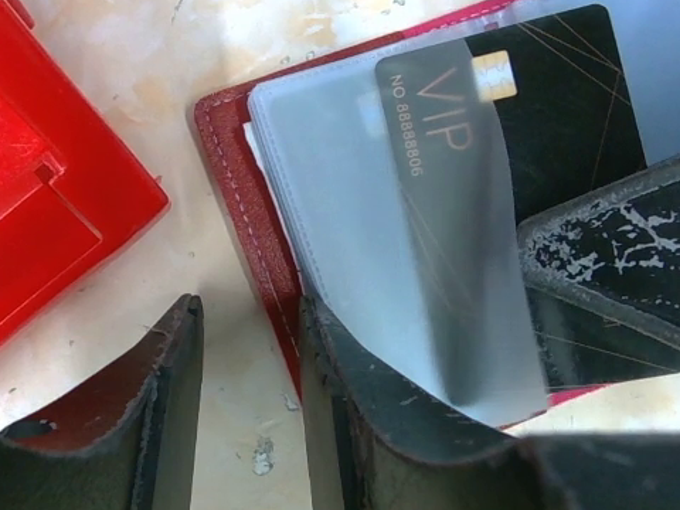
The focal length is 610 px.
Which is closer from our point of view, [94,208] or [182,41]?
[94,208]

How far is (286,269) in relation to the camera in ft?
0.499

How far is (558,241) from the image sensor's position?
0.125 metres

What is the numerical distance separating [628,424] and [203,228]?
0.400 ft

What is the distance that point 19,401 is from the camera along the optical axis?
0.142 m

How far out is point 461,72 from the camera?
0.150 meters

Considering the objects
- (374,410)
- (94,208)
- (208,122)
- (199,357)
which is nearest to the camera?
(374,410)

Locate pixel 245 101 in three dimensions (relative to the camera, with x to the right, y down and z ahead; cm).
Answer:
(-2.4, -3.8, 15.0)

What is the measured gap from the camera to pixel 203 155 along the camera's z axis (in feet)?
0.500

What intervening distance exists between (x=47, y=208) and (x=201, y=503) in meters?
0.086

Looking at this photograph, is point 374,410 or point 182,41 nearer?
point 374,410

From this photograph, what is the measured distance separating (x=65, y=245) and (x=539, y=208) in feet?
0.354

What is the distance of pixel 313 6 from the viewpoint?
6.25 inches

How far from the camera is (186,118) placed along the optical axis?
0.497 feet

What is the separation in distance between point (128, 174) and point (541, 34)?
0.343 ft

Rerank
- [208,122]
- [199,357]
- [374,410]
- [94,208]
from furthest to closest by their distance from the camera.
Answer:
[208,122] → [199,357] → [94,208] → [374,410]

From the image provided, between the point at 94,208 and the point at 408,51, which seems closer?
the point at 94,208

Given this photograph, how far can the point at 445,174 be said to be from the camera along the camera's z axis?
14.9 cm

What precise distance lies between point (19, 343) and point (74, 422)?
85mm

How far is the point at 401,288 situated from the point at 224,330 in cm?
4.5

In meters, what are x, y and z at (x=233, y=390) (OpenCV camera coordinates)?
(-0.027, 0.034, 0.153)

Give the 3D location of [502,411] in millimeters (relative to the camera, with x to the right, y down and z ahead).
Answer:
(37, 37, 152)

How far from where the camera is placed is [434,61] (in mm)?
149
